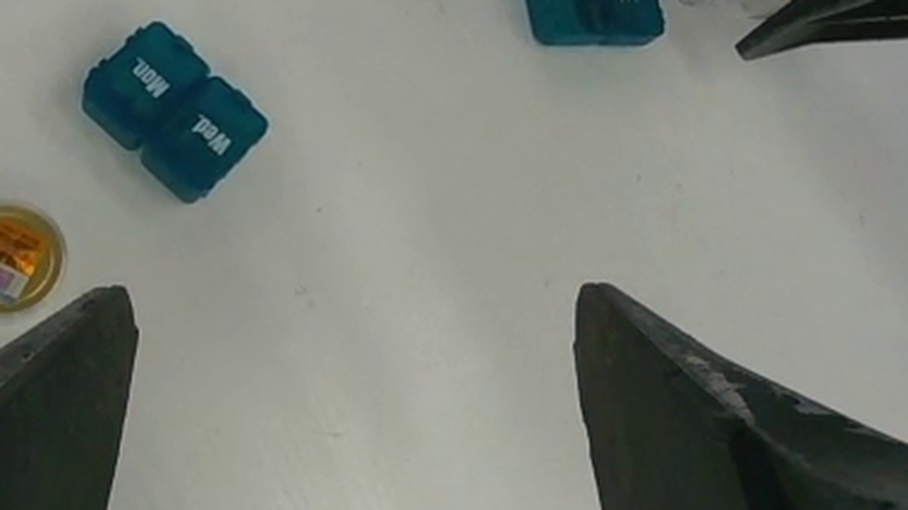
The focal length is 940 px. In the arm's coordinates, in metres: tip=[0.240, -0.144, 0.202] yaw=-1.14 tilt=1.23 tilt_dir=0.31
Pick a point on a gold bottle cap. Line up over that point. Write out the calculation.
Gold bottle cap: pixel (5, 250)
Where the gripper would land: (179, 407)
Error right in the picture ≈ -0.061 m
Error up in the picture ≈ 0.047 m
Picture right, in the arm's axes = (cos(yaw), sin(yaw)) = (cos(-1.14), sin(-1.14)) = (0.418, -0.909)
Picture up, in the arm's axes = (-sin(yaw), cos(yaw)) = (0.909, 0.418)
Move = error right × picture right + error up × picture up = -0.061 × (0.418, -0.909) + 0.047 × (0.909, 0.418) = (0.017, 0.075) m
New position = tip + move = (0.240, -0.144) + (0.017, 0.075) = (0.257, -0.069) m
Length of the move = √(0.017² + 0.075²) = 0.077 m
Lined up before the move (within 0.02 m)? 0.077 ≥ 0.02, so no
